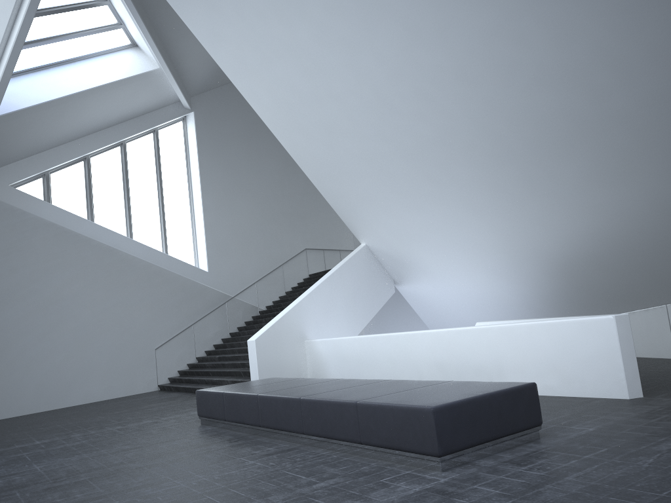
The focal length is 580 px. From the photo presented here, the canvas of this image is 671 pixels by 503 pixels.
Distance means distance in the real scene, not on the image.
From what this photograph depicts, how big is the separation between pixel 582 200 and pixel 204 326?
1354 centimetres

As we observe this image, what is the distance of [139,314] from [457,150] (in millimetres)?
11616

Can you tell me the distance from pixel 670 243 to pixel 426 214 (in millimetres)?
5384

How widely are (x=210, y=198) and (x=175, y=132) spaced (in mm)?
2710

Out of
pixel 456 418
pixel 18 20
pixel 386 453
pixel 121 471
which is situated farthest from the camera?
pixel 18 20

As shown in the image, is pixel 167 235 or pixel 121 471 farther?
pixel 167 235

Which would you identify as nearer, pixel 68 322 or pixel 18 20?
pixel 18 20

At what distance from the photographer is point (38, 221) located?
16.1m

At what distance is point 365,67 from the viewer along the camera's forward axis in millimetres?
10364

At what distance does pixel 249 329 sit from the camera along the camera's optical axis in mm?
20134

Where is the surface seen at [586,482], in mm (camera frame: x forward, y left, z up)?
(4387, -1892, -1744)

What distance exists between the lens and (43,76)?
1539 cm

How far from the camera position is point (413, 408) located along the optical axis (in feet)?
17.6

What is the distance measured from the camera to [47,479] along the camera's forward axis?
265 inches

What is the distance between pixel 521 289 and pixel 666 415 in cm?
805

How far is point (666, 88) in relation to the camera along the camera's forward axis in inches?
285

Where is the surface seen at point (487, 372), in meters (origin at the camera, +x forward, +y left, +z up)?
(9.46, -2.48, -1.98)

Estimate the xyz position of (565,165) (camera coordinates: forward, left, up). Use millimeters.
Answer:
(9515, -3761, 1411)

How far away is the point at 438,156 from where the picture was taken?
11.4m

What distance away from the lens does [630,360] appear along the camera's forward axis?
7.60m

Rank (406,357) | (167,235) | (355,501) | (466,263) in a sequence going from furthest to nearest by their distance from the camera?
(167,235) > (466,263) > (406,357) > (355,501)

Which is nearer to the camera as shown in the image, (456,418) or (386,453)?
(456,418)

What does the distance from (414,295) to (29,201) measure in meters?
11.8
